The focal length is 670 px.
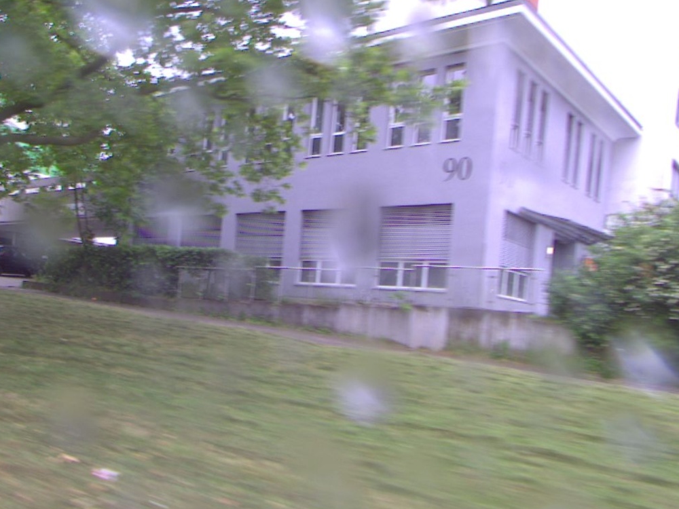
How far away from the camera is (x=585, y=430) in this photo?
270 inches

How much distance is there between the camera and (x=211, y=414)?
6461mm

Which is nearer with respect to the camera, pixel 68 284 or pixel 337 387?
pixel 337 387

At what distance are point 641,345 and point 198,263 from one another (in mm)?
12630

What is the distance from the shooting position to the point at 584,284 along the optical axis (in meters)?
15.7

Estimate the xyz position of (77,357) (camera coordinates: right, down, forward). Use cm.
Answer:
(-364, 137, 900)

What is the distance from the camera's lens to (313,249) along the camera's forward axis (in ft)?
69.2

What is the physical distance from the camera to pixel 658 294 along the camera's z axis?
13.6 metres

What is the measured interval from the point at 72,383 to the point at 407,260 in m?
12.6

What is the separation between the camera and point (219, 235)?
2373 centimetres

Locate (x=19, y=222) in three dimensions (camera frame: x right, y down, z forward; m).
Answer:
(-16.26, -1.55, 33.45)

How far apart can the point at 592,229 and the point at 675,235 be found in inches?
404

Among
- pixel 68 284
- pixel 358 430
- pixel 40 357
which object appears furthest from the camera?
pixel 68 284

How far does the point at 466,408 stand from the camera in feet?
23.7

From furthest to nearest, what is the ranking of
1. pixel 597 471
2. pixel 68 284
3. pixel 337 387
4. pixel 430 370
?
pixel 68 284 → pixel 430 370 → pixel 337 387 → pixel 597 471

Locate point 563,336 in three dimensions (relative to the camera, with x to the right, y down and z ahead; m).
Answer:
(4.89, 1.76, 14.93)

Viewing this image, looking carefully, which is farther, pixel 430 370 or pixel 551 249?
pixel 551 249

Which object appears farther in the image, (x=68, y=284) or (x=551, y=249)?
(x=68, y=284)

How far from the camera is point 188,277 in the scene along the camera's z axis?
20842 mm

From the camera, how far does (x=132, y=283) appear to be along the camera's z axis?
22278 mm

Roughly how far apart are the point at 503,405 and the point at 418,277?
1107cm

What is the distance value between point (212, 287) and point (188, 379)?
12.3m

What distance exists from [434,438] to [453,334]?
10.2 meters
